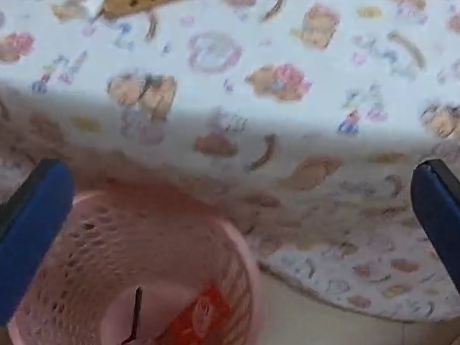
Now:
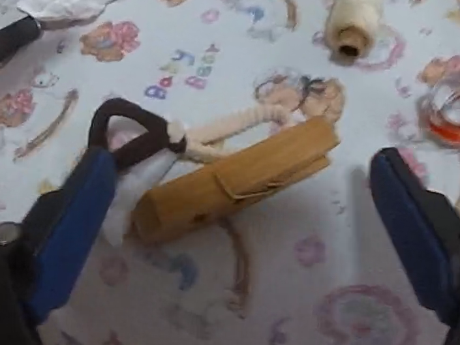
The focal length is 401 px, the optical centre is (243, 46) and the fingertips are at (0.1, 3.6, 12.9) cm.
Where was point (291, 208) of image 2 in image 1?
[180, 7]
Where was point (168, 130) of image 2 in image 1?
out of view
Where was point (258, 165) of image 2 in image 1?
out of view
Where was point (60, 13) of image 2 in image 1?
out of view
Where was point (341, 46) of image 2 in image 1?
out of view
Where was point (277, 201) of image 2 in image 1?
[174, 5]
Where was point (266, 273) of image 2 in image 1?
[165, 28]
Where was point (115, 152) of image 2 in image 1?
out of view
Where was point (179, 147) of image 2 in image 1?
out of view
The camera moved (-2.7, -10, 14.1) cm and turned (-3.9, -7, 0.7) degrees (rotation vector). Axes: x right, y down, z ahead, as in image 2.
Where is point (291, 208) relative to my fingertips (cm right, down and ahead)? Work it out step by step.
In image 1: (180, 7)
Lens distortion: noticeable, but triangulation still works here
Without the rotation = (180, 7) rotated by (3.9, 7, -0.7) degrees = (229, -20)
Shift in y = -20 − 208 = -228 px
Pixels from centre = -20 − 46 = -66 px
Depth = (focal length × move down − pixels from centre × move ahead) ÷ shift = (401 × (-10) − (-66) × 14.1) ÷ (-228) = (-4010 − (-930.6)) ÷ (-228) = -3079.4 ÷ (-228) = 13.5 cm
Right of the camera ≈ 1.7 cm
Down from the camera ≈ 5.8 cm
From the fingertips = (right, down, depth) − fingertips = (1.7, 5.8, 13.5) − (0.1, 3.6, 12.9) = (1.6, 2.2, 0.6) cm
Between the fingers? no
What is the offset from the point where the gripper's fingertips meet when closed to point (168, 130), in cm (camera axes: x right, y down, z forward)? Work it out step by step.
In image 1: out of view, so can't triangulate
Depth by eye ≈ 13.4 cm
Right of the camera = (x − centre x) × depth ÷ focal length = (168 − 243) × 13.4 ÷ 401 = -2.5 cm
Down from the camera = (y − centre y) × depth ÷ focal length = (130 − 46) × 13.4 ÷ 401 = 2.8 cm
From the fingertips = (right, down, depth) − fingertips = (-2.5, 2.8, 13.4) − (0.1, 3.6, 12.9) = (-2.6, -0.8, 0.5) cm
Between the fingers? maybe
